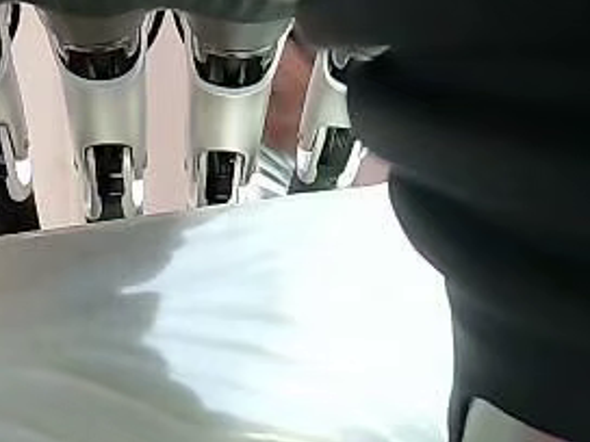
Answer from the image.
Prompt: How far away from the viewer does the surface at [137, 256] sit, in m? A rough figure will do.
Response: It's about 0.11 metres away.

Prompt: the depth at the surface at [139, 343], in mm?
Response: Close to 104 millimetres.

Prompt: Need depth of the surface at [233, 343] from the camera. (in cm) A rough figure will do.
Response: Looks like 11 centimetres.

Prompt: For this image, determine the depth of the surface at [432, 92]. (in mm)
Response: About 58 millimetres from the camera.

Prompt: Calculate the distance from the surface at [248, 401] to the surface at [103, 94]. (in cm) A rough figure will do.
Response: 7 centimetres or so.

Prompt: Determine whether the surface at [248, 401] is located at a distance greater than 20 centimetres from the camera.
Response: No.

